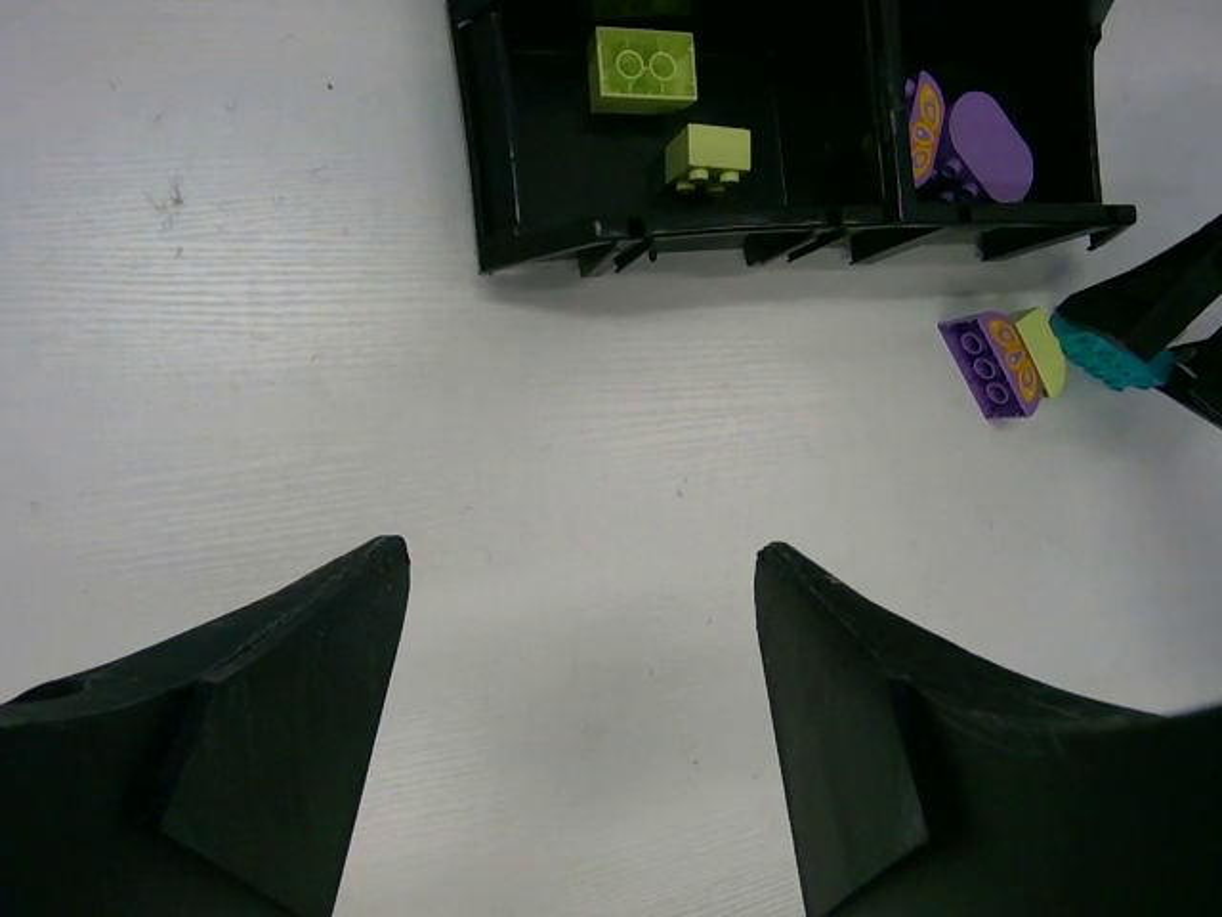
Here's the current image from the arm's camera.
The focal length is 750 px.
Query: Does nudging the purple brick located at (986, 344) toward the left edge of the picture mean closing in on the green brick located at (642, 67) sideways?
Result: yes
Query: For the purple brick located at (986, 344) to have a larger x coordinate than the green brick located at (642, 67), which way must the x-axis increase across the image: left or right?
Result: right
